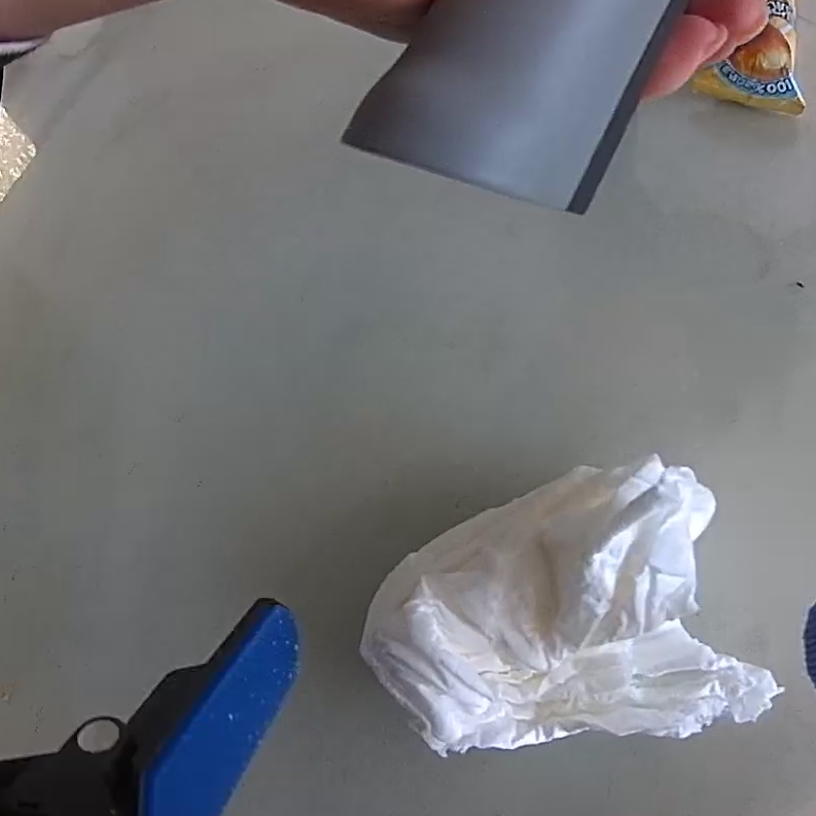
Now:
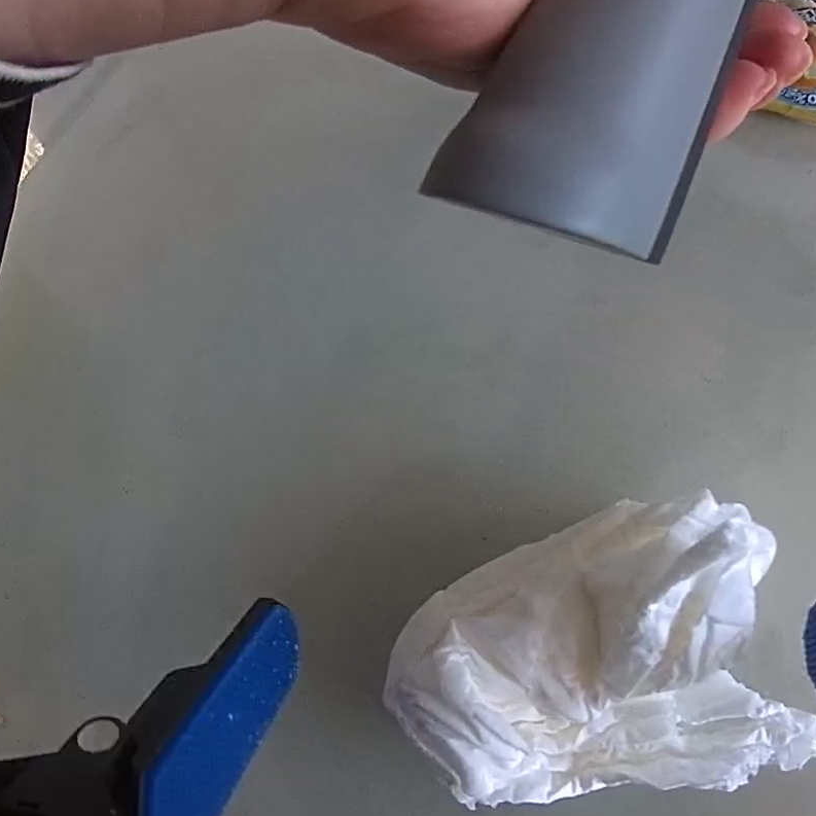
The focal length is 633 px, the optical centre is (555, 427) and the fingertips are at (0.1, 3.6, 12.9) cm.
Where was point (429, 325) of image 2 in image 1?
[408, 310]
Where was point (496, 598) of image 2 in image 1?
[463, 556]
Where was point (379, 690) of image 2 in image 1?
[357, 645]
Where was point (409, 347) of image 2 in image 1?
[389, 332]
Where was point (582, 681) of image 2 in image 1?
[540, 631]
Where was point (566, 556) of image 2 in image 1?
[527, 516]
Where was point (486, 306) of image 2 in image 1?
[461, 291]
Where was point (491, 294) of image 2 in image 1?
[466, 280]
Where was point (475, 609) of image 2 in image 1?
[444, 567]
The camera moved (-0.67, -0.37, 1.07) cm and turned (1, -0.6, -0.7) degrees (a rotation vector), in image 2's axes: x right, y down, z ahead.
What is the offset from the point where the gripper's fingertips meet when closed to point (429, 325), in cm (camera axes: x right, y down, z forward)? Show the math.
Match in image 1: (408, 310)
Lens distortion: too large to triangulate
Depth ≈ 16.9 cm
Right of the camera = (x − centre x) × depth ÷ focal length = (429 − 555) × 16.9 ÷ 633 = -3.4 cm
Down from the camera = (y − centre y) × depth ÷ focal length = (325 − 427) × 16.9 ÷ 633 = -2.7 cm
Offset = (right, down, depth) − fingertips = (-3.4, -2.7, 16.9) − (0.1, 3.6, 12.9) = (-3.5, -6.3, 4.0) cm
Between the fingers? no
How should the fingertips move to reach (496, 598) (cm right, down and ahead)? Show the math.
Match in image 1: (463, 556)
Lens distortion: small
With the camera's turn undone = (463, 556) rotated by (-1, 0.6, 0.7) degrees = (468, 566)
Disparity in y = 566 − 598 = -32 px
Pixels from centre = 566 − 427 = 139 px
Depth = (focal length × move down − pixels from centre × move ahead) ÷ disparity = (633 × (-0.37) − 139 × 1.07) ÷ (-32) = (-234.21 − 148.73) ÷ (-32) = -382.94 ÷ (-32) = 12.0 cm
Right of the camera = (x − centre x) × depth ÷ focal length = (496 − 555) × 12.0 ÷ 633 = -1.1 cm
Down from the camera = (y − centre y) × depth ÷ focal length = (598 − 427) × 12.0 ÷ 633 = 3.2 cm
Offset = (right, down, depth) − fingertips = (-1.1, 3.2, 12.0) − (0.1, 3.6, 12.9) = (-1.2, -0.4, -0.9) cm
Between the fingers? yes
